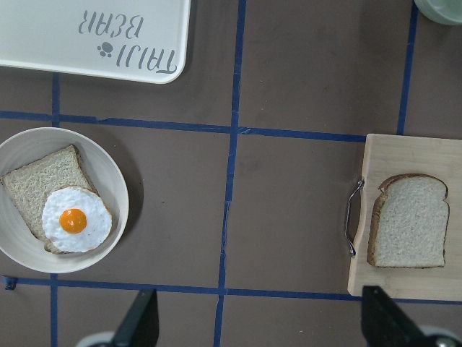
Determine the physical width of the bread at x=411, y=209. Looks like 10.8 cm.
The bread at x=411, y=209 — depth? 46.9 cm from the camera.
